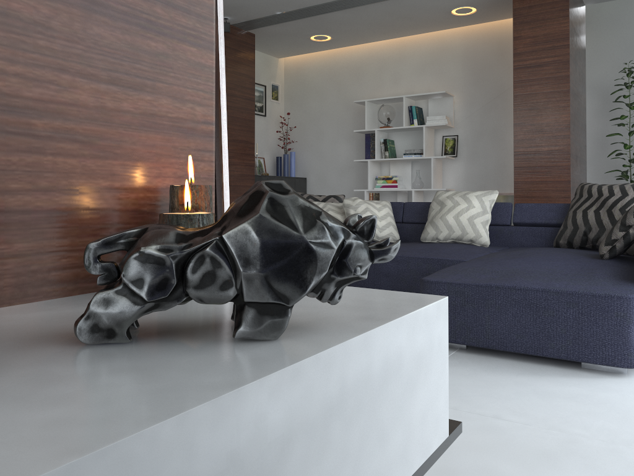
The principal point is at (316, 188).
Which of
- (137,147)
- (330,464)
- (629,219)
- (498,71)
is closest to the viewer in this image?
(330,464)

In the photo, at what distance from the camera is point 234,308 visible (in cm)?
56

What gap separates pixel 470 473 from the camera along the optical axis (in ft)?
4.16

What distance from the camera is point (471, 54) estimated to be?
617 cm

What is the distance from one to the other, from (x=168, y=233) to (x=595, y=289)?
77.2 inches

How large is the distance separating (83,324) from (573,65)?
5.03 meters

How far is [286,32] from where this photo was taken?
632 cm

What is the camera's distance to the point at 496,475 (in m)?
1.26

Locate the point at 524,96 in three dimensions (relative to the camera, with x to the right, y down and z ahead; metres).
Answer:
(1.80, -0.80, 4.74)

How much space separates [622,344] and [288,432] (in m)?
1.90

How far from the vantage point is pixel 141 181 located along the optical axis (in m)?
0.84

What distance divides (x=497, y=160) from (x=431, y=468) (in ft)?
16.7

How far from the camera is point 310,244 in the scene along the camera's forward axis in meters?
0.49

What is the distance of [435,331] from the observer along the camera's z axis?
70cm

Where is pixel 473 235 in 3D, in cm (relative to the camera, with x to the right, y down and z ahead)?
(105, 31, 368)

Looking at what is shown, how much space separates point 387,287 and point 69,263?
276 cm

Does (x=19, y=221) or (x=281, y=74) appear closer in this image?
(x=19, y=221)

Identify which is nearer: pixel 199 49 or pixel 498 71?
pixel 199 49

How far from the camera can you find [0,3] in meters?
0.66

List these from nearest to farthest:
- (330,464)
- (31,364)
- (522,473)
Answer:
1. (31,364)
2. (330,464)
3. (522,473)

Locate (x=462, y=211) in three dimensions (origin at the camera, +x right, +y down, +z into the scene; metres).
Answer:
(1.01, 0.15, 3.79)

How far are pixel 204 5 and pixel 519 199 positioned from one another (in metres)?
4.28

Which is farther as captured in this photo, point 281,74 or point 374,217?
point 281,74
